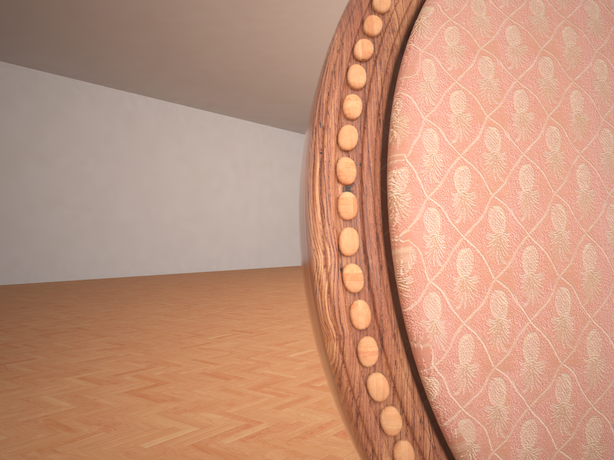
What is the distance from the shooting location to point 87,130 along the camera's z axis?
35.3ft

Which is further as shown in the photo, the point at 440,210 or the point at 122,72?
the point at 122,72

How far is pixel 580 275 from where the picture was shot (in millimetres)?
208

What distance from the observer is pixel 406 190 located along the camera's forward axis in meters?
0.21

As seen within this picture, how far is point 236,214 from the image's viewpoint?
14.0 metres

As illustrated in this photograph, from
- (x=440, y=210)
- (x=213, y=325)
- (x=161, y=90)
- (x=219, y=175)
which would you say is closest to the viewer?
(x=440, y=210)

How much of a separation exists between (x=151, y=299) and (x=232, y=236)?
711 cm

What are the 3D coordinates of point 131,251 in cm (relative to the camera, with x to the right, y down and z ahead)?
(-380, 32, 1153)

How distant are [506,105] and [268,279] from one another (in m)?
10.1

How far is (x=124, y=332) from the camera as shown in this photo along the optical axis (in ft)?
14.2

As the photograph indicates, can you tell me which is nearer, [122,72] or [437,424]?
[437,424]

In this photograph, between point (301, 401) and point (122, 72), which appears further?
point (122, 72)

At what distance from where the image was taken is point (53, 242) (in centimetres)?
1019

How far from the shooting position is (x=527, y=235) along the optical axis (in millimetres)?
206

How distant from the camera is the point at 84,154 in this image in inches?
422

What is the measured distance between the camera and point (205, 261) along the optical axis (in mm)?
13131

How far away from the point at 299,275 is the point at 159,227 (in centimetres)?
341

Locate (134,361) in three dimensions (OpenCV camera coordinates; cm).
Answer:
(-106, 77, 326)

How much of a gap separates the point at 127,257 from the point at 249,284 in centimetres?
379

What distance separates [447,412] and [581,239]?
86 millimetres

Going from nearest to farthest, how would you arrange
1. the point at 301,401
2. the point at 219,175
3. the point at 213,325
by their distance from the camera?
the point at 301,401, the point at 213,325, the point at 219,175

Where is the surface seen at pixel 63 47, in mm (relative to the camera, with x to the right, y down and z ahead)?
(-4064, -3152, 8866)

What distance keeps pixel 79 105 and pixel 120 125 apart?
0.94 metres
